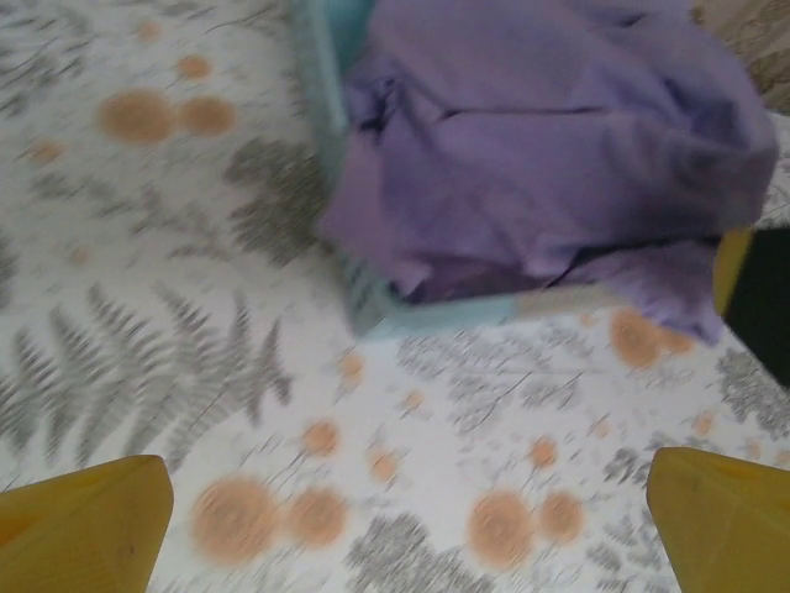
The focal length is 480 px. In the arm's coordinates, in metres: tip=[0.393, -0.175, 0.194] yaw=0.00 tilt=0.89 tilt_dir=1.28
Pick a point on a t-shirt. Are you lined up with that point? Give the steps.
T-shirt: pixel (544, 137)
Spot straight below the gripper: (294, 488)
Error right in the picture ≈ 0.107 m
Error up in the picture ≈ 0.171 m
Picture right, in the arm's axes = (cos(yaw), sin(yaw)) = (cos(0.00), sin(0.00)) = (1.000, 0.000)
Picture up, in the arm's axes = (-sin(yaw), cos(yaw)) = (0.000, 1.000)
Move = error right · picture right + error up · picture up = 0.107 · (1.000, 0.000) + 0.171 · (0.000, 1.000) = (0.107, 0.171) m
Goal = tip + move = (0.393, -0.175) + (0.107, 0.171) = (0.500, -0.004) m
Distance to move = √(0.107² + 0.171²) = 0.202 m
Lined up (within 0.02 m)? 0.202 ≥ 0.02, so no
